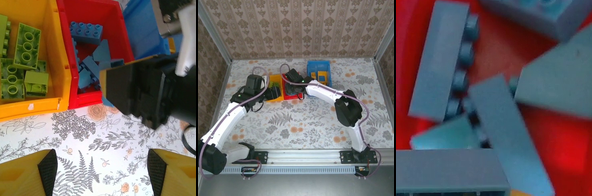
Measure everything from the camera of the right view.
Find the distance between point (518, 167) and the camera. Roughly is fine. Write numbers in words.
=> sixteen centimetres
Point (410, 186) is how far from the camera? Roughly is fine. Write numbers in words.
=> seven centimetres
How far into the scene is point (446, 66), counting from the camera? Roughly is fine. Write numbers in words.
=> sixteen centimetres
How far is point (574, 89) from where the picture was taken? Roughly is fine. Write numbers in words.
=> sixteen centimetres
